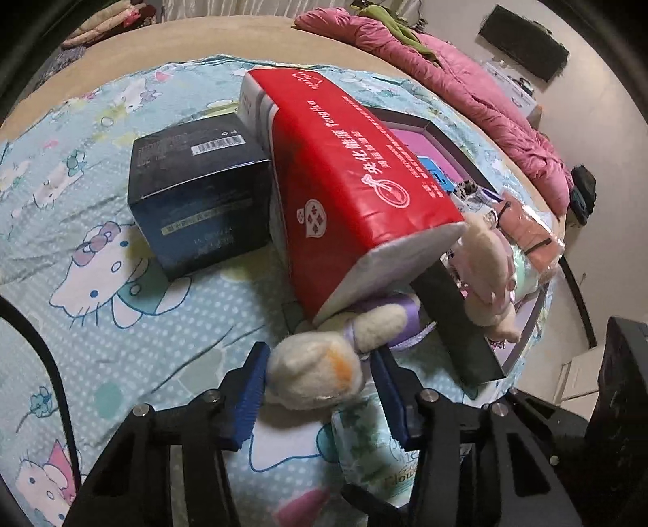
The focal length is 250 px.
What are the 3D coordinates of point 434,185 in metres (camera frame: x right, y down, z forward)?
(0.055, -0.048, 0.107)

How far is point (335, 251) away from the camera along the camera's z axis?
0.096 m

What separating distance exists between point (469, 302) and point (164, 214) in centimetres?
17.7

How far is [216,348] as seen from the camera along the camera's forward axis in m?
0.129

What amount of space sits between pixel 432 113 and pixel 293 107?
1.636ft

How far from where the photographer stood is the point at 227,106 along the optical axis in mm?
232

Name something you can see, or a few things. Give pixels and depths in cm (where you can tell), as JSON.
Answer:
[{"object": "dark box", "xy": [199, 190], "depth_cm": 10.4}, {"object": "small plush bear", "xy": [314, 371], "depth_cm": 9.3}, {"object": "pink quilt", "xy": [465, 93], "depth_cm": 52.0}, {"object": "cartoon-print sheet", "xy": [101, 251]}, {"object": "red tissue pack", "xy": [352, 182], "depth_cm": 9.0}]

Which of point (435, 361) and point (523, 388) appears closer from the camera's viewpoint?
point (435, 361)

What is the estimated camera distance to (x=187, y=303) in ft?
0.445

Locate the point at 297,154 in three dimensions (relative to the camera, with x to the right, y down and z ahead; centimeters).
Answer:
(-1.1, -5.8, 10.1)

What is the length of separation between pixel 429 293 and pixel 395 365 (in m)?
0.095

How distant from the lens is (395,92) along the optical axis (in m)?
0.422

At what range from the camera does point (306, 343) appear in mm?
95

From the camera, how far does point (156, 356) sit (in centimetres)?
11.4

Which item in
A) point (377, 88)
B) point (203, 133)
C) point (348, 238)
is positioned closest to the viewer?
point (348, 238)

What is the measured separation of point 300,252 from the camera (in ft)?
0.407

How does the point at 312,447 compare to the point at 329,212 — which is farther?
the point at 312,447

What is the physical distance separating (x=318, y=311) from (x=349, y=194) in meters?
0.064
